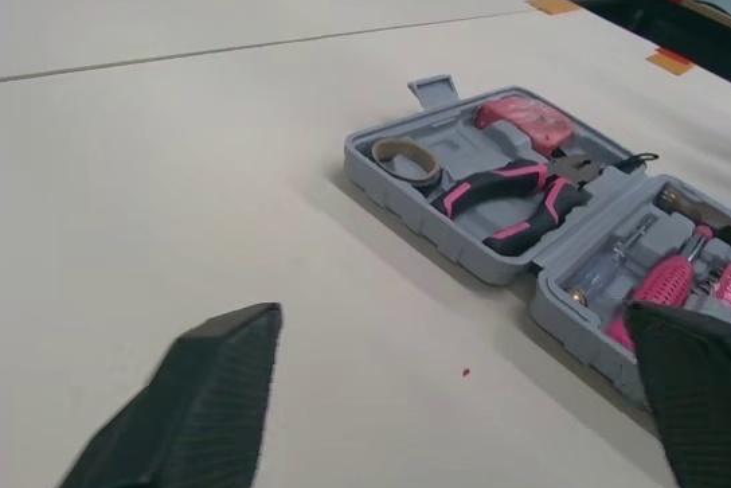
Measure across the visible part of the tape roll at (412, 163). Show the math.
True size: about 3.9 cm
Opposite edges: (373, 143), (439, 177)
Size in the image = sqrt((439 - 373)^2 + (177 - 143)^2) = 74 px
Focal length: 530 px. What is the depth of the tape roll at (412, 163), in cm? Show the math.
Depth = focal length * true size / size in the image = 530 * 3.9 / 74 = 27.9 cm
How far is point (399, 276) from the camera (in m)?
0.239
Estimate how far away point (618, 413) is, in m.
0.217
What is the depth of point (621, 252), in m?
0.284
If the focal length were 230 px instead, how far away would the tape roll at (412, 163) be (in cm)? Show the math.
Depth = focal length * true size / size in the image = 230 * 3.9 / 74 = 12.1 cm
